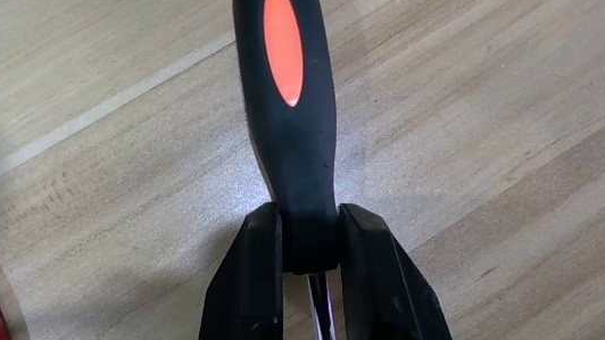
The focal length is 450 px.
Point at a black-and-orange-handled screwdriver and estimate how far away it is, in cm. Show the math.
Pixel: (276, 9)
Edge pixels: (262, 169), (333, 159)
Span in pixels = sqrt((333 - 262)^2 + (169 - 159)^2) = 72 px
True span ≈ 1.8 cm
Distance from the camera = focal length * true span / span in pixels = 450 * 1.8 / 72 = 11.2 cm
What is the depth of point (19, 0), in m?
0.135
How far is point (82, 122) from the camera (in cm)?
12.9
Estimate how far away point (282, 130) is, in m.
0.110
